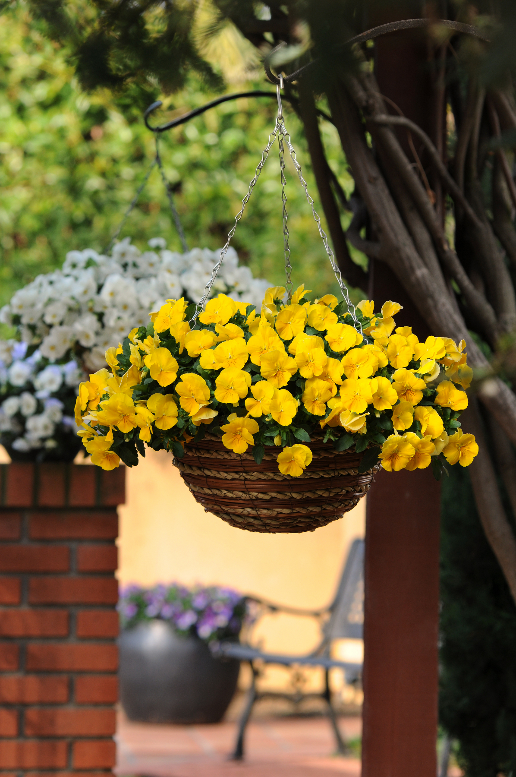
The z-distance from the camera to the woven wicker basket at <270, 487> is 1.90 meters.
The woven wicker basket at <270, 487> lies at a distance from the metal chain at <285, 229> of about 0.46 meters.
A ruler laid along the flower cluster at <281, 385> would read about 0.59 meters.
